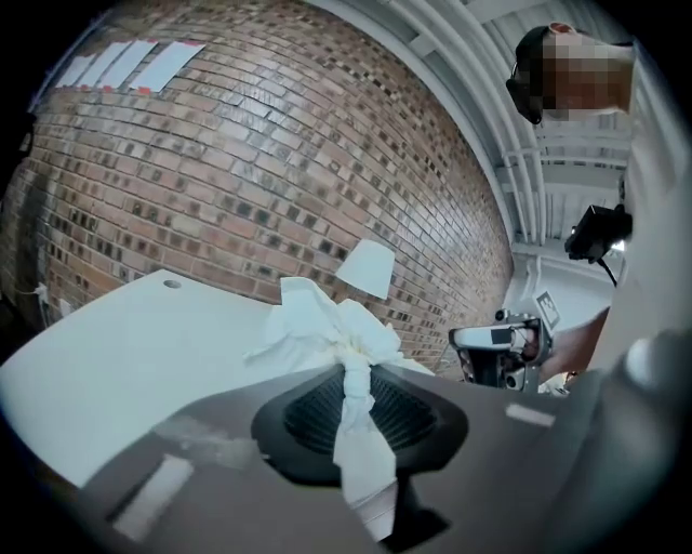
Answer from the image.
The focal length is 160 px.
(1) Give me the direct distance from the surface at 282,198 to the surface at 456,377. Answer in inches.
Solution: That's roughly 113.7 in.
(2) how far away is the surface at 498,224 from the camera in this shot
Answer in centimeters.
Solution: 151.9 cm from the camera.
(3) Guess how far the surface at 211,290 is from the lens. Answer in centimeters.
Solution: 45.1 cm or so.
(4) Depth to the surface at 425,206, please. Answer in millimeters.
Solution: Around 862 mm.
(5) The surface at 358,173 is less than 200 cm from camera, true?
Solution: yes
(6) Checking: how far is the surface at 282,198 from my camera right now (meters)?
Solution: Maybe 0.530 m.
